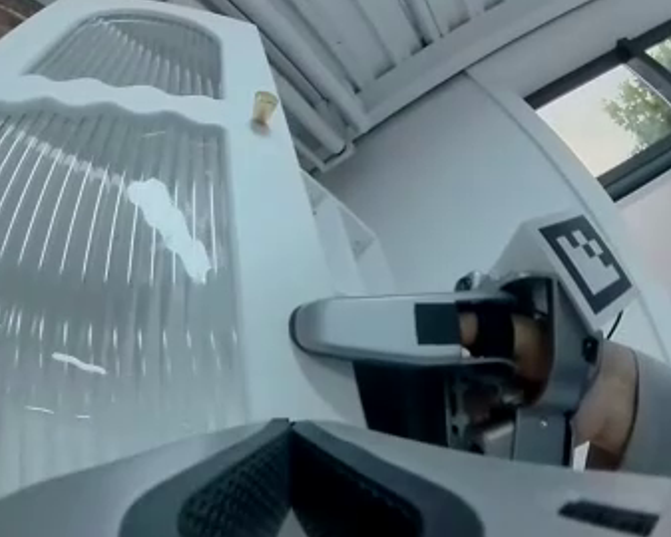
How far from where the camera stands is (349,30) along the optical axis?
1324 millimetres

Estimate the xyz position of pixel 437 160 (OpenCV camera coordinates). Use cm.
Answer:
(50.0, -52.7, 141.6)

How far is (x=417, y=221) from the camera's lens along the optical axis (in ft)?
4.503

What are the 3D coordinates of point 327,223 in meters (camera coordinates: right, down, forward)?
(-0.020, -0.117, 0.780)

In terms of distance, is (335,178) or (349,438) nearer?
(349,438)

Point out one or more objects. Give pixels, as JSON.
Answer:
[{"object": "glass panel", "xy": [52, 311]}]

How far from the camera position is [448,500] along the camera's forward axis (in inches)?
2.24

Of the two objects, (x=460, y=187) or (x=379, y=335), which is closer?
(x=379, y=335)

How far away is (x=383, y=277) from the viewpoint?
976 millimetres

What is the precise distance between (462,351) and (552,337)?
4.8 centimetres

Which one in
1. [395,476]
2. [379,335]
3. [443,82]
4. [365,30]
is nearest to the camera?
[395,476]

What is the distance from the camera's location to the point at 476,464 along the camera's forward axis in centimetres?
7.0

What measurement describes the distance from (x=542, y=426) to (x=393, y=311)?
0.098m

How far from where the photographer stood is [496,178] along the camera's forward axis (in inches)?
48.51

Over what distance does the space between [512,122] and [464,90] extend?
0.349 m

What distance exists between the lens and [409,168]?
1.483 metres

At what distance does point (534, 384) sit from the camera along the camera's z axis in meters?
0.131

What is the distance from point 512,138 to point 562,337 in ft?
4.777
